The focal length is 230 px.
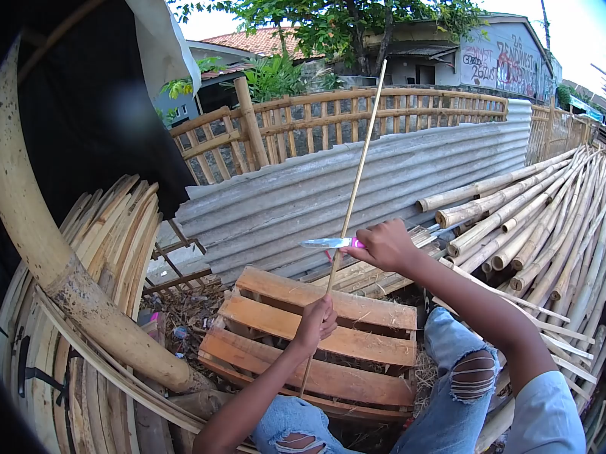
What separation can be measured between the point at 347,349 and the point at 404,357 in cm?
16.5

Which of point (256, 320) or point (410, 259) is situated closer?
point (410, 259)

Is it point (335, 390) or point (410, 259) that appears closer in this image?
point (410, 259)

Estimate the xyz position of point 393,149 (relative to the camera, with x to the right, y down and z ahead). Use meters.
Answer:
(0.408, -0.354, 0.959)

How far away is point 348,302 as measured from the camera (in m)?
0.675

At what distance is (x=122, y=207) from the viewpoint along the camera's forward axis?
0.664m

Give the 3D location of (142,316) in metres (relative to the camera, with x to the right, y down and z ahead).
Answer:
(-0.505, 0.277, 0.554)

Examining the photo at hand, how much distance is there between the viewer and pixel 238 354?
52.2 cm

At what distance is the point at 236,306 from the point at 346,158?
716 millimetres

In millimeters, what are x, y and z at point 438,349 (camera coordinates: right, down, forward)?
(350, 329, 475)

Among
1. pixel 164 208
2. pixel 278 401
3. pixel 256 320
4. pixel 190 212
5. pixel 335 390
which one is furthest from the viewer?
pixel 164 208

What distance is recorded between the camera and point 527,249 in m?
0.686

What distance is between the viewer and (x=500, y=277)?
80.2 centimetres

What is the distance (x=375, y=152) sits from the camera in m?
0.952

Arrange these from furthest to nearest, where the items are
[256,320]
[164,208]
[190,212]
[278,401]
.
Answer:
[164,208], [190,212], [256,320], [278,401]

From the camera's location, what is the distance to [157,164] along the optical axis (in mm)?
816

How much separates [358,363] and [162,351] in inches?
28.84

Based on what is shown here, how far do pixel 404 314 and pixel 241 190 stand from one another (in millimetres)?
758

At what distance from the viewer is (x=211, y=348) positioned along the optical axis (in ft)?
1.720

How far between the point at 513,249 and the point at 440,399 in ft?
2.725

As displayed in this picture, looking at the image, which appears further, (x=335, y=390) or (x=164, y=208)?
(x=164, y=208)

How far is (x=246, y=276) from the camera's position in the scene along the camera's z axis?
2.387ft

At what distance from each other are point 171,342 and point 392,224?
131.7 centimetres
